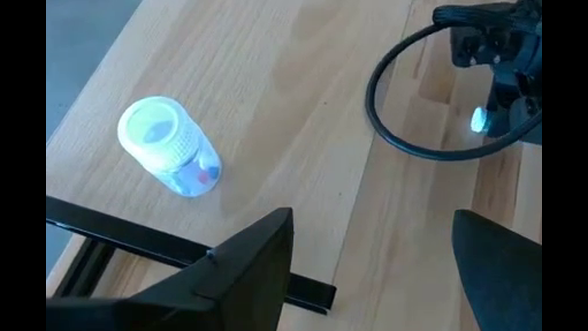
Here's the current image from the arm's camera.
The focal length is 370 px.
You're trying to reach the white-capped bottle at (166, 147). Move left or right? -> left
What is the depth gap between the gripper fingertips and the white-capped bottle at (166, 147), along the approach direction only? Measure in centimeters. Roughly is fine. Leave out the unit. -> 6
